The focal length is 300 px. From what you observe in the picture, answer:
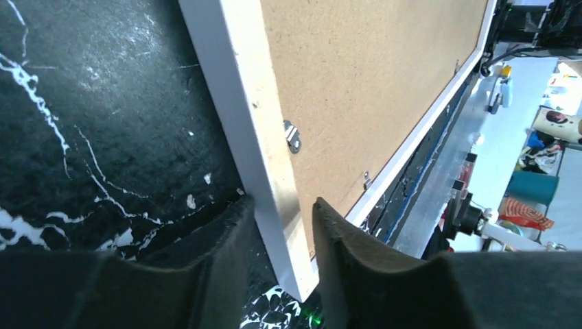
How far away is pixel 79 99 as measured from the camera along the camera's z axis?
3.13 inches

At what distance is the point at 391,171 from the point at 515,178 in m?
2.76

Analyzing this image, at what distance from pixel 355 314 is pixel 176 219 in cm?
8.3

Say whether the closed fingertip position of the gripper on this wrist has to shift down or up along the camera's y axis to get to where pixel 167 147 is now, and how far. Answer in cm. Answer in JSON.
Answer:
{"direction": "up", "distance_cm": 2.5}

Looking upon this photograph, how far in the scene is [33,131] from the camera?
74 mm

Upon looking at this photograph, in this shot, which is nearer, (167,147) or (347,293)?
(347,293)

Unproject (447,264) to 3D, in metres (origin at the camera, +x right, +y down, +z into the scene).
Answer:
(0.018, 0.011, 0.033)

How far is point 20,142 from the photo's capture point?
7.3cm

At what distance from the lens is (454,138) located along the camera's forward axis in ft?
1.96

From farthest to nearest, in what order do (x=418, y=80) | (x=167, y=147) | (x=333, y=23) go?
(x=418, y=80), (x=333, y=23), (x=167, y=147)

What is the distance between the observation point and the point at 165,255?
7.5cm

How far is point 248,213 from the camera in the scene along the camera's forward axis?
0.429 feet

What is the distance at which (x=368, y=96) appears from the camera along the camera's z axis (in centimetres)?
20.9

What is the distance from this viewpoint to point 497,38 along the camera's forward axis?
54.7 cm

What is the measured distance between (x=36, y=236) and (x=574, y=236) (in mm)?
3067

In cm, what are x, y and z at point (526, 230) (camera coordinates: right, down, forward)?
(182.2, 47.9, 221.7)

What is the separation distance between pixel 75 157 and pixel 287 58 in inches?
3.57

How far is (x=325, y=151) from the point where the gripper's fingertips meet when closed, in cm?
5.3

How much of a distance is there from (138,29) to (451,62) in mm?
382

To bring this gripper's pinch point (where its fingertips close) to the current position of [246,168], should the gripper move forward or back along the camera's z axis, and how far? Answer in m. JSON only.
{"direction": "back", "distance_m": 0.020}

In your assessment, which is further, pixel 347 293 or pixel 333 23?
pixel 333 23

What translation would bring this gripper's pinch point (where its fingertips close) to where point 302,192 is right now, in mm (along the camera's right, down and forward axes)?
(12, -3, 28)

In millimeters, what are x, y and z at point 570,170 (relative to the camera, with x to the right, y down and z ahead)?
(2279, 23, 2342)

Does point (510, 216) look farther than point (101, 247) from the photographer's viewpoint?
Yes

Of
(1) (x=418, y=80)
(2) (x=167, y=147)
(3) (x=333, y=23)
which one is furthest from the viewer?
(1) (x=418, y=80)

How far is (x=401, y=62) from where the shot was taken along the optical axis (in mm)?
237

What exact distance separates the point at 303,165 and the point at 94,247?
0.351ft
